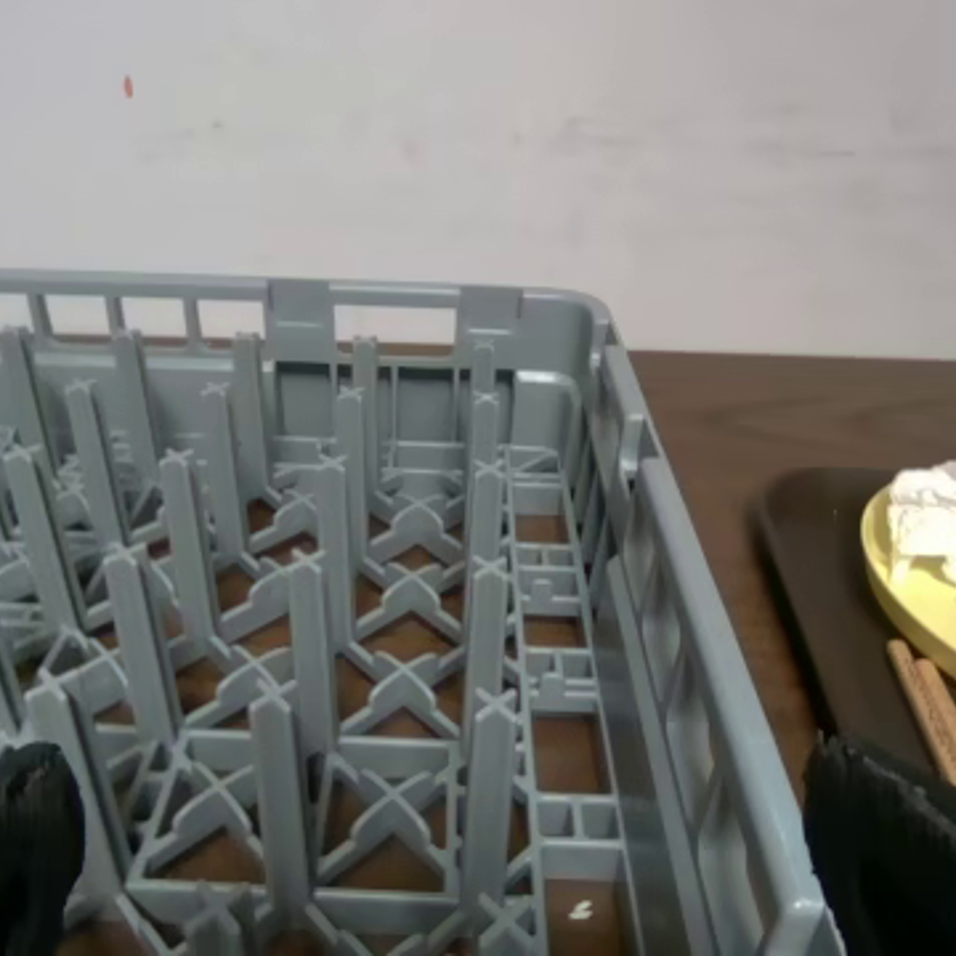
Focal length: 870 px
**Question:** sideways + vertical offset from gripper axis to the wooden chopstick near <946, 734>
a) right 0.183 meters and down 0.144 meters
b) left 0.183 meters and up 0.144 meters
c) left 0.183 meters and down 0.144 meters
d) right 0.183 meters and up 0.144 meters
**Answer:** a)

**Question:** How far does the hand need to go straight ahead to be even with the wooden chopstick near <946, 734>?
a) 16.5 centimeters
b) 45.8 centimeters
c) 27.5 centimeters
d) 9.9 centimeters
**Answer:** a)

